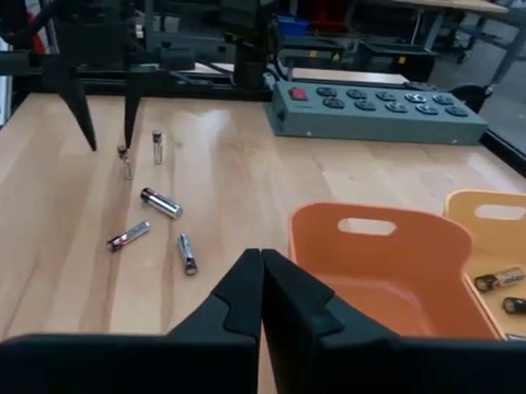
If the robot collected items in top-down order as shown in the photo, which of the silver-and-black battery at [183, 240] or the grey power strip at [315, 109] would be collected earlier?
the grey power strip
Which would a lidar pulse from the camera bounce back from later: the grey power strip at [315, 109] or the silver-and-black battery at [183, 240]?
the grey power strip
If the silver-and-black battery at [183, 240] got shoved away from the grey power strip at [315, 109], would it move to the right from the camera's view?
no
